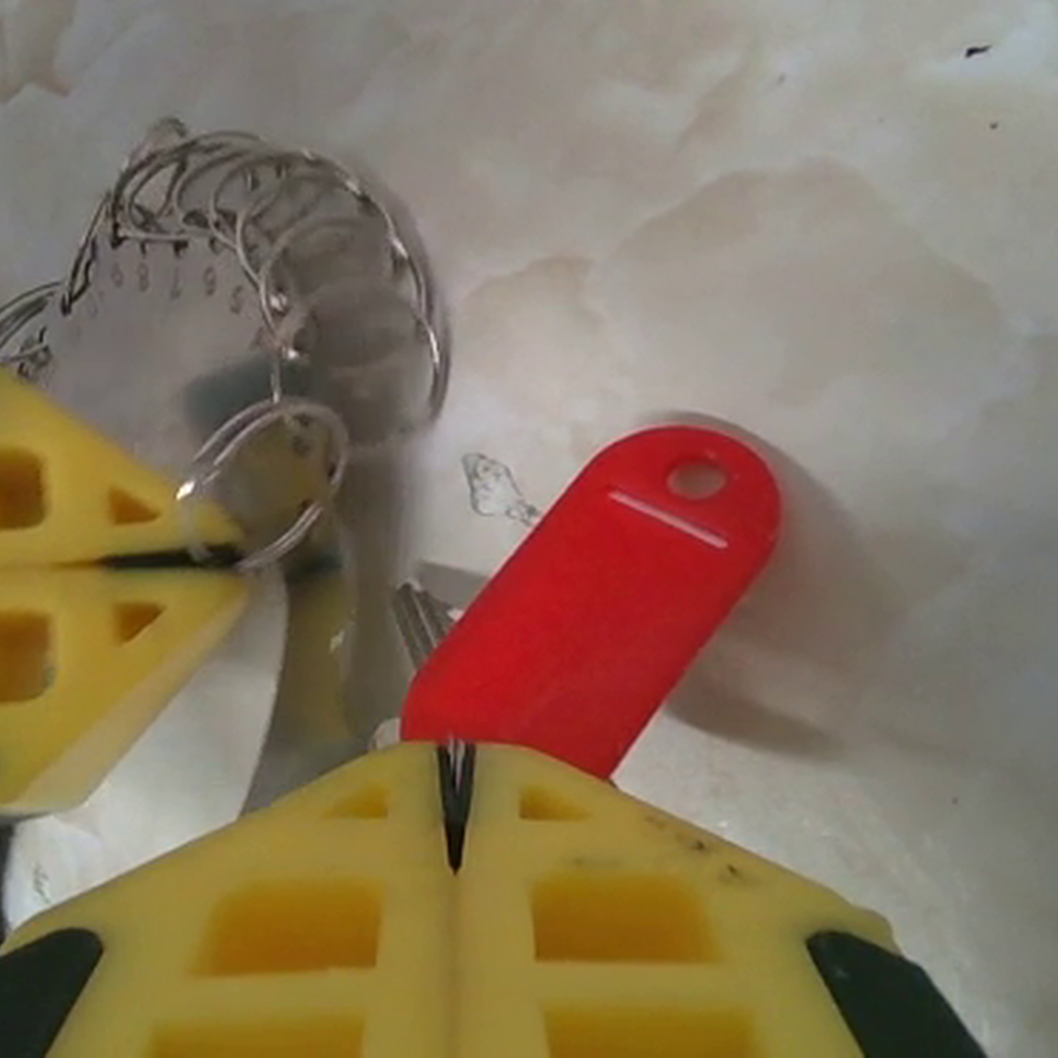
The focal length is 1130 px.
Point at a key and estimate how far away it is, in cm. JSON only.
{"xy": [611, 588], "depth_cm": 11.1}
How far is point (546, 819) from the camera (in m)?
0.079
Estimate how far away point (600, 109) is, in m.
0.138
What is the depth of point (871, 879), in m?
0.107
